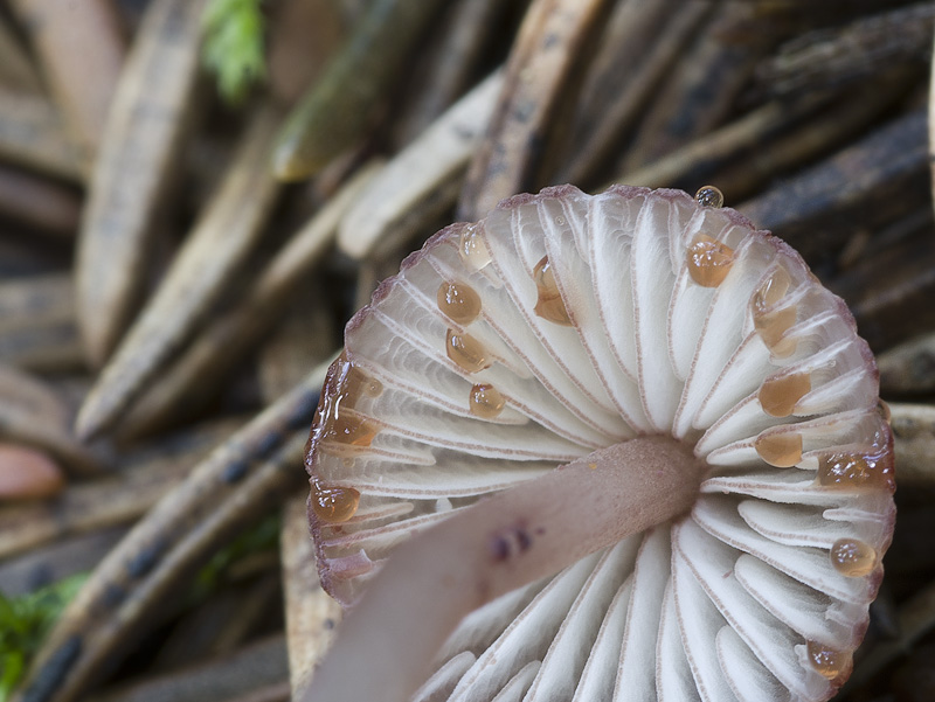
How far off is the mushroom cap from whoever took this picture? (Unit: millimeters) Roughly is fine. Answer: 27 mm
Need depth of the orange liquid droplet at pixel (341, 404) from the camera. (Unit: millimeters) Roughly is fine. Answer: 26 mm
How far does the camera sit from pixel (199, 388)? (Unit: millimeters) Roughly is fine. Answer: 38 mm
distance camera pixel (49, 369)
(Unit: millimeters) Roughly is fine. Answer: 40 mm
What's the distance from my viewpoint to pixel (282, 436)? (Unit: millimeters) Roughly is fine. Answer: 33 mm
What's the depth of pixel (415, 352) in this frame? (Unit: millimeters) Roughly is fine. Answer: 27 mm
Estimate how far the mushroom cap at pixel (601, 377) lies from pixel (415, 352) in the physical scene. (Unit: millimeters) Roughly is fine. Answer: 3 mm
In the actual world, the orange liquid droplet at pixel (341, 404) is how far from pixel (282, 436)? (Unit: millimeters) Roughly is fine. Answer: 7 mm
